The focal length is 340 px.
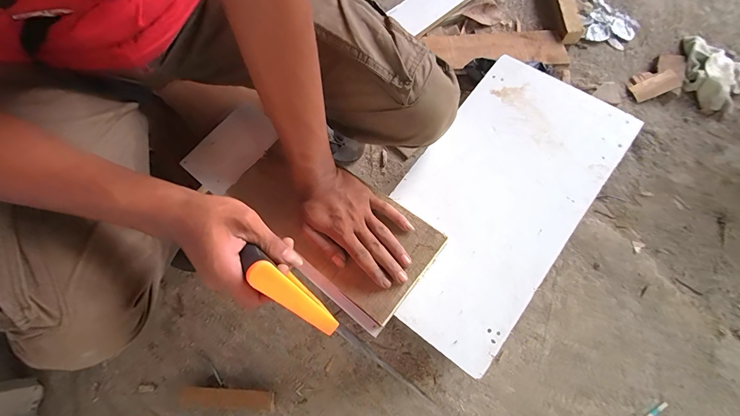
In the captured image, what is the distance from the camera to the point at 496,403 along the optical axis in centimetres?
60.7

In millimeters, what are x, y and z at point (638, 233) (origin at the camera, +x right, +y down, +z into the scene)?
(561, 53, 700)

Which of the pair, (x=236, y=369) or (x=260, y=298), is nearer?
(x=260, y=298)

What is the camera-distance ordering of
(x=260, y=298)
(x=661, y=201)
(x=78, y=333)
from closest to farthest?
(x=260, y=298), (x=78, y=333), (x=661, y=201)

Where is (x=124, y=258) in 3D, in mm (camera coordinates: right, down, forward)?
(-271, 56, 378)

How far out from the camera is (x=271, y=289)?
11.13 inches

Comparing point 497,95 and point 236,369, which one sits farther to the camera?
point 236,369

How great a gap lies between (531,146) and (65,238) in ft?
1.817

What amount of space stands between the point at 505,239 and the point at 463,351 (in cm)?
14.9

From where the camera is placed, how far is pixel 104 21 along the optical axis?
339mm

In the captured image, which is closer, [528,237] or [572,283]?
[528,237]

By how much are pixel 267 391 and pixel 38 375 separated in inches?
17.20

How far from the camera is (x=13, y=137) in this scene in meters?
0.291

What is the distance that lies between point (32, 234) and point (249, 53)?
26.9cm

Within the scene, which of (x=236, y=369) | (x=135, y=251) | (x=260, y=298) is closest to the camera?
(x=260, y=298)

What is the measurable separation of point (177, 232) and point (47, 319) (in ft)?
0.486

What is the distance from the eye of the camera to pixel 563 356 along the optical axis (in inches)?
24.57

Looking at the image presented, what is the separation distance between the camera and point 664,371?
0.607 metres

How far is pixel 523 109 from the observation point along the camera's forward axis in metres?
0.492

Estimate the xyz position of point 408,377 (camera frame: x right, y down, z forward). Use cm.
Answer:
(7.2, 31.3, 62.8)

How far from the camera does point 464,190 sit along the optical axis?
466 mm

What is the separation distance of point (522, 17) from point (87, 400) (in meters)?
1.286

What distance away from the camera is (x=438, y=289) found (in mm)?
425
